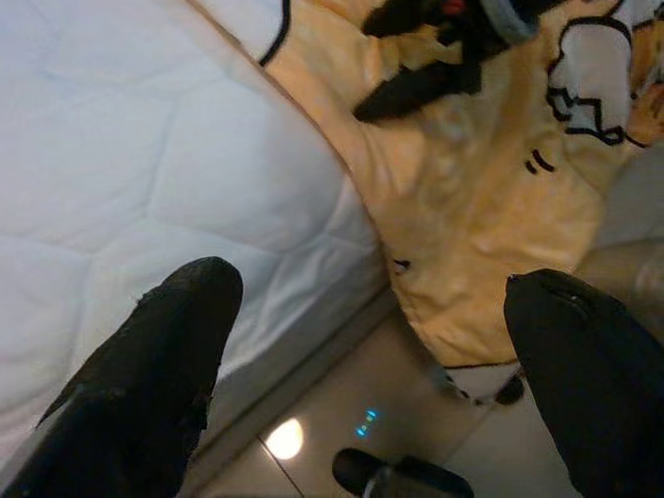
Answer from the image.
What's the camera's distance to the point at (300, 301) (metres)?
~0.318 m
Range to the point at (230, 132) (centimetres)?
~26.9 cm
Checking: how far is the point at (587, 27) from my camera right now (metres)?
~0.364 m
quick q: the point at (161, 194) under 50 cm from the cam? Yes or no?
yes
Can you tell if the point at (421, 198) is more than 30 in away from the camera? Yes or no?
no
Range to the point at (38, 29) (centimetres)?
~28.7 cm
